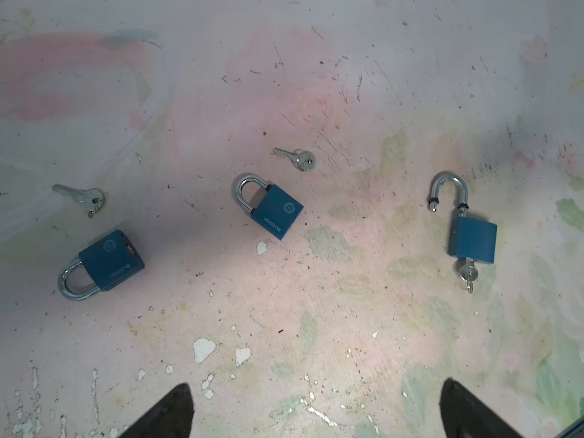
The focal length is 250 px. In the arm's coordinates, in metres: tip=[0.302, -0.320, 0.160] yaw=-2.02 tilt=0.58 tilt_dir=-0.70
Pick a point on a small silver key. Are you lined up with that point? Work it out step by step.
Small silver key: at (465, 274)
Spot straight below the gripper: (287, 320)
Error right in the image: about 0.185 m
Error up in the image: about 0.039 m
Image right, in the arm's axes = (cos(yaw), sin(yaw)) = (cos(-2.02), sin(-2.02)) = (-0.434, -0.901)
Image up, in the arm's axes = (-sin(yaw), cos(yaw)) = (0.901, -0.434)
Move = error right * image right + error up * image up = 0.185 * (-0.434, -0.901) + 0.039 * (0.901, -0.434) = (-0.045, -0.184) m
Goal = tip + move = (0.302, -0.320) + (-0.045, -0.184) = (0.257, -0.504) m
Distance to move = sqrt((-0.045)^2 + (-0.184)^2) = 0.189 m
Lined up (within 0.02 m)? 0.189 >= 0.02, so no
